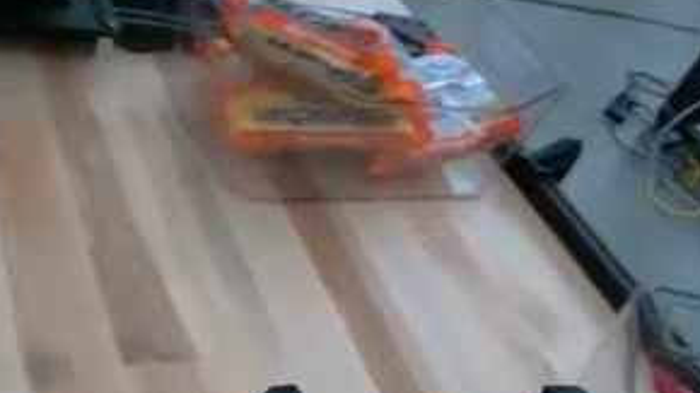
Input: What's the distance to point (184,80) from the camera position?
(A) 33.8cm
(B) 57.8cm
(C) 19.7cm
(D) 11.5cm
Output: B
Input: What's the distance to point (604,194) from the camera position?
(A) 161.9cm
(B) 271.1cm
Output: B
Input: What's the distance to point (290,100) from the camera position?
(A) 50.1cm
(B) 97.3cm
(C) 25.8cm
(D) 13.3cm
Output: A
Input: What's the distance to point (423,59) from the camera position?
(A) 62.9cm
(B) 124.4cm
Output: A
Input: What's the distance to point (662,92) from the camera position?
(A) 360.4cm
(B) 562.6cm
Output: A
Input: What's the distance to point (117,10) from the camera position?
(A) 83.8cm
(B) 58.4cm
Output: B
